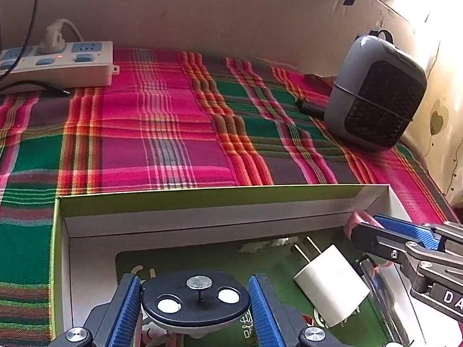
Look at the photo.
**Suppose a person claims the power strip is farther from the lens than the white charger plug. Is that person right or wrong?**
right

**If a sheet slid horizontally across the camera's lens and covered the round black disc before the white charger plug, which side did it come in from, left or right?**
left

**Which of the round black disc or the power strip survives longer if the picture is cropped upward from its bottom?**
the power strip

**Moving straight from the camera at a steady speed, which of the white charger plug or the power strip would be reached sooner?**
the white charger plug

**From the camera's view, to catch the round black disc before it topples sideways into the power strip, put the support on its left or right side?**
left

